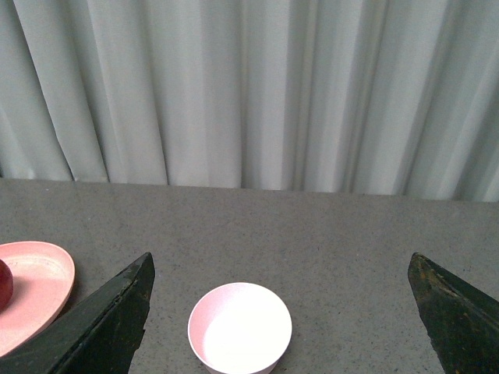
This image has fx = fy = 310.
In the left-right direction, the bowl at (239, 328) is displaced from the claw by 0.022 m to the left.
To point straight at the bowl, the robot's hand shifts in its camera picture down.
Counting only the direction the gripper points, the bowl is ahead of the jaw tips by 0.186 m.
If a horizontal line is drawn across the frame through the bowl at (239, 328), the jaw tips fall above it.
